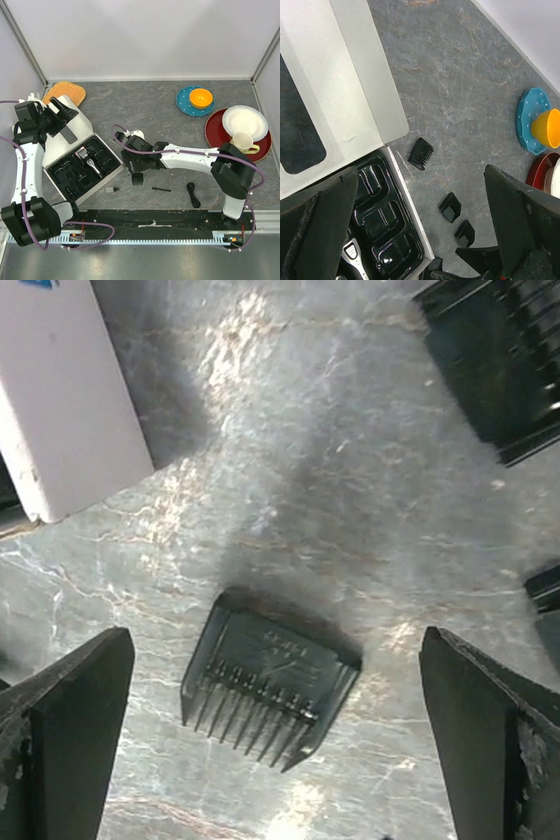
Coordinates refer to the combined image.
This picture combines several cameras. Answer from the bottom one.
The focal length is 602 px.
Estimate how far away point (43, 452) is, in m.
0.124
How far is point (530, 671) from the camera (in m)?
0.181
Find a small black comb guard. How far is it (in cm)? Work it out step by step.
Position in the image: (272, 676)
Edges: (196, 644), (339, 714)
Size in pixels = √((339 - 196)² + (714 - 644)²) = 159 px
Physical size ≈ 4.9 cm
Depth = focal length · physical size / size in pixels = 602 · 4.9 / 159 = 18.6 cm
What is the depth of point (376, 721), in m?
0.195
